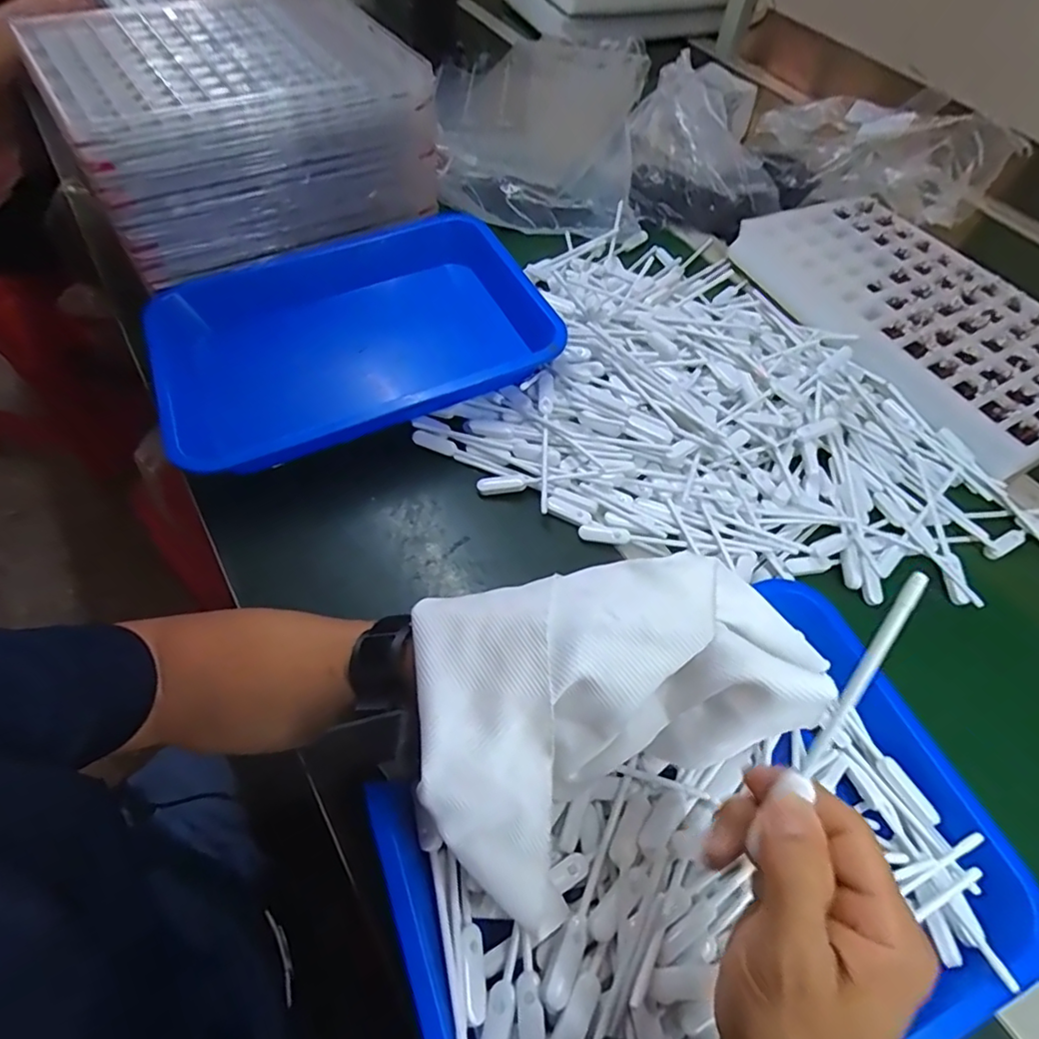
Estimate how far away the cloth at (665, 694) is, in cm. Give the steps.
Opposite edges: (442, 841), (759, 594)
Actual size ≈ 23.0 cm
Size in the image = √((759 - 442)² + (841 - 594)²) = 402 px
Focal length ≈ 560 px
Depth = focal length × actual size / size in the image = 560 × 23.0 / 402 = 32.0 cm
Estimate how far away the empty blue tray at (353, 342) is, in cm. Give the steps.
Opposite edges: (160, 437), (558, 315)
Actual size ≈ 42.6 cm
Size in the image = √((558 - 160)² + (437 - 315)²) = 416 px
Depth = focal length × actual size / size in the image = 560 × 42.6 / 416 = 57.3 cm
